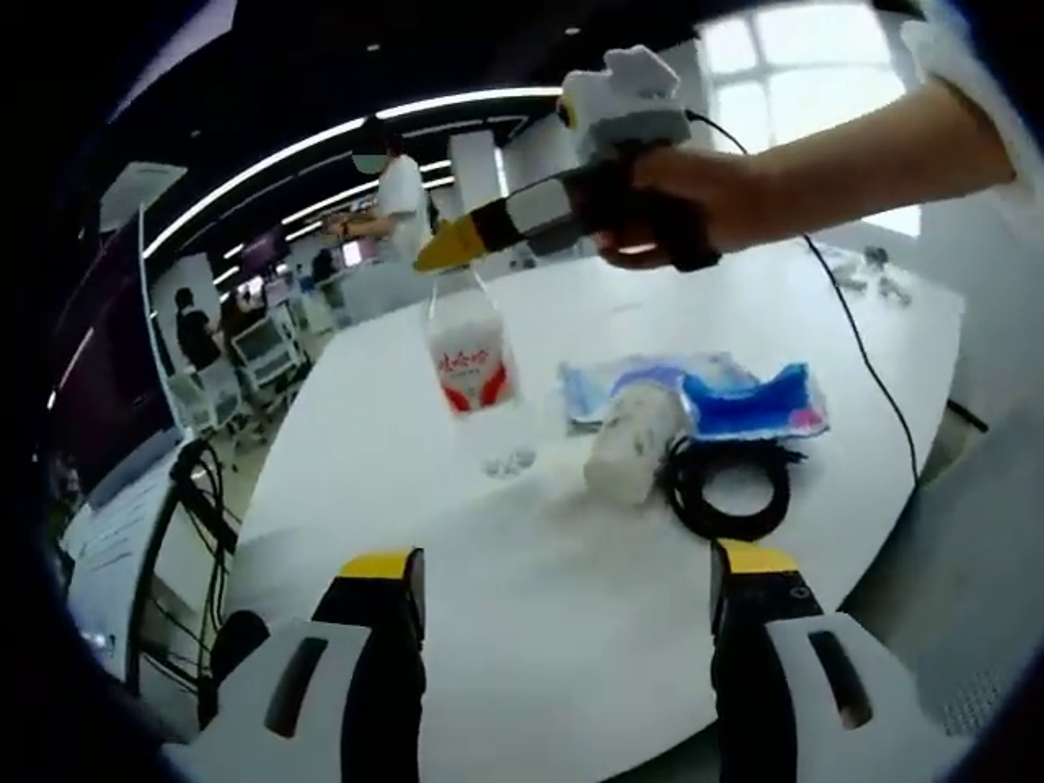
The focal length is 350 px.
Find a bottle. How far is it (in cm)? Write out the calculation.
Position in the image: (468, 346)
Edges: (438, 384), (514, 363)
Size in the image = sqrt((514 - 438)^2 + (384 - 363)^2) = 79 px
Actual size: about 5.1 cm
Distance from the camera = focal length * actual size / size in the image = 350 * 5.1 / 79 = 22.6 cm
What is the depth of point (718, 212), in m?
0.16
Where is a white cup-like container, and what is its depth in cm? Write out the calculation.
Position in the image: (646, 416)
Edges: (608, 498), (664, 387)
Size in the image = sqrt((664 - 608)^2 + (498 - 387)^2) = 124 px
Actual size: about 9.8 cm
Distance from the camera = focal length * actual size / size in the image = 350 * 9.8 / 124 = 27.7 cm
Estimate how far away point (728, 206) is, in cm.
15.9
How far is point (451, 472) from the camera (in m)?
0.33
